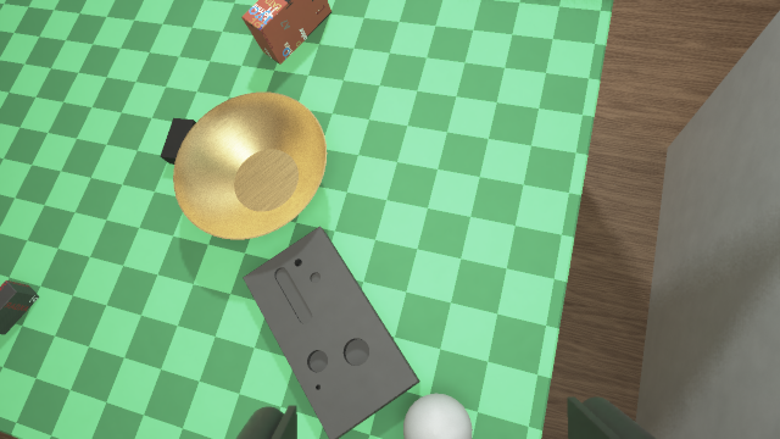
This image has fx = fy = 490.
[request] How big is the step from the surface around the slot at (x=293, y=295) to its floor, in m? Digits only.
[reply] 0.004
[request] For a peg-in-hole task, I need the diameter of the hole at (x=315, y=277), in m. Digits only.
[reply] 0.011
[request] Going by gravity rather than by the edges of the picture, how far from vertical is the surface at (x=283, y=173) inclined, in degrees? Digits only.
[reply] 90
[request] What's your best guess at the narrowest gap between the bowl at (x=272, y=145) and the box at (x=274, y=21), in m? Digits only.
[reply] 0.069
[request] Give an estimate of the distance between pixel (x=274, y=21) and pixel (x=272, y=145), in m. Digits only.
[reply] 0.134
